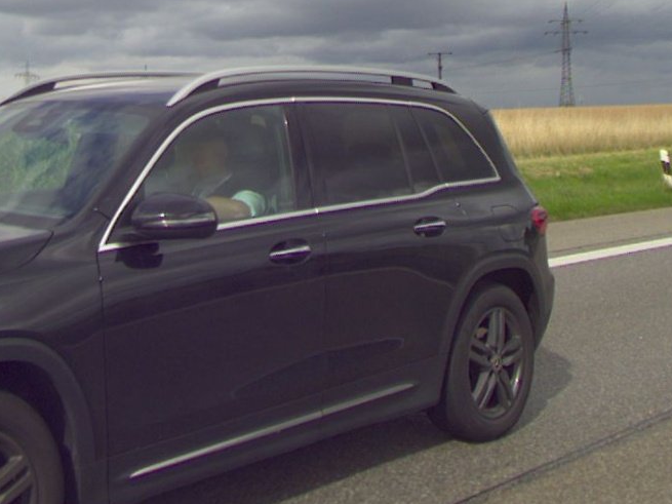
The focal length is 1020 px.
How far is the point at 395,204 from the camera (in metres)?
4.42

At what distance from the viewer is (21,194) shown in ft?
15.1

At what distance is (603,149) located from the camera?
94.7ft

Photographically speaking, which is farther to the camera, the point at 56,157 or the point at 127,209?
the point at 127,209

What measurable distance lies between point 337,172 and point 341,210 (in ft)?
2.39

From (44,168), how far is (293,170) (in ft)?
3.92

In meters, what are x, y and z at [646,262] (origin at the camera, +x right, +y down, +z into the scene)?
(3.01, 0.04, 11.03)

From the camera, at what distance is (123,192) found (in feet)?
17.2

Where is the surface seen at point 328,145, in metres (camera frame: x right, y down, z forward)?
(-0.04, -0.47, 4.69)

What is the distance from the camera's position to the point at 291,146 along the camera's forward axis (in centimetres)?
458

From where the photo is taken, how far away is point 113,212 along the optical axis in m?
5.22

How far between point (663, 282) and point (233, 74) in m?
5.52

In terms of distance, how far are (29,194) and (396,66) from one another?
1806mm

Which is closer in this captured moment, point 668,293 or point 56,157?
point 56,157

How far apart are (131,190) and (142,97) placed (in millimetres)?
535

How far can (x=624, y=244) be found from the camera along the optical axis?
12.4 m

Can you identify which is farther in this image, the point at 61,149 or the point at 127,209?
the point at 127,209

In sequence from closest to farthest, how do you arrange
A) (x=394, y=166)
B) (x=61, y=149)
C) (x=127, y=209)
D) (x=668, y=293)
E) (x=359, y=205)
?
(x=359, y=205) < (x=394, y=166) < (x=61, y=149) < (x=127, y=209) < (x=668, y=293)

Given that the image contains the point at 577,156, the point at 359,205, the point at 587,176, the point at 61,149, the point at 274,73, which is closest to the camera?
the point at 359,205

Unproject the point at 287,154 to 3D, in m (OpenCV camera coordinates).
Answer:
(-0.22, -0.42, 4.57)

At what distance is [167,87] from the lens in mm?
4987

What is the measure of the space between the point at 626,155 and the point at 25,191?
24.1 metres

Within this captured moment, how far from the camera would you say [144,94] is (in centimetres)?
501
